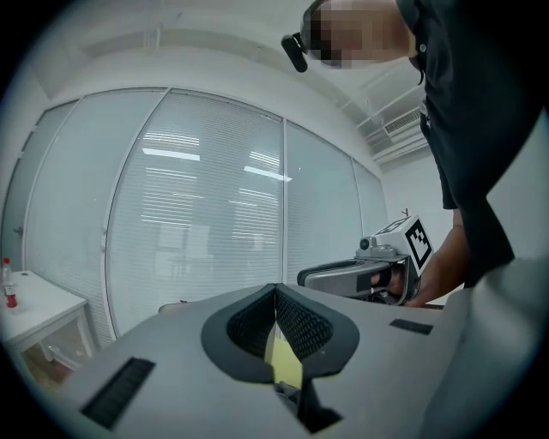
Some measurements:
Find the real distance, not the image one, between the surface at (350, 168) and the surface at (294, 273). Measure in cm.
150.7 cm
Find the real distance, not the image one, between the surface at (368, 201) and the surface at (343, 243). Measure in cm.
92.7 cm
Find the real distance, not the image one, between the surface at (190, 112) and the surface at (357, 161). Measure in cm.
211.2 cm
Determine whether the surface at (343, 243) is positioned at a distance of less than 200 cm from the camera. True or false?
True
